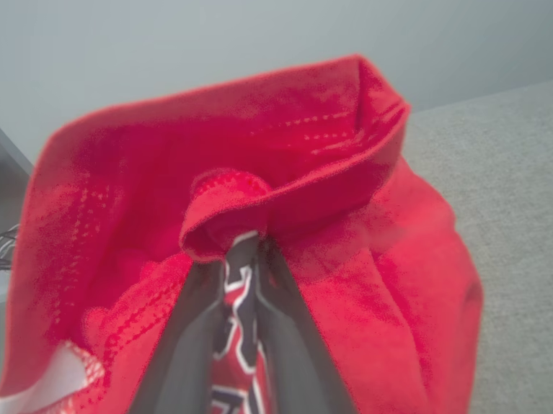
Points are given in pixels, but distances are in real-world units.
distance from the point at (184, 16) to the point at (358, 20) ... 244 mm.
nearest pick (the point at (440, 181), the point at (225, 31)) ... The point at (440, 181).
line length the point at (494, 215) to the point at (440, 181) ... 42 mm.
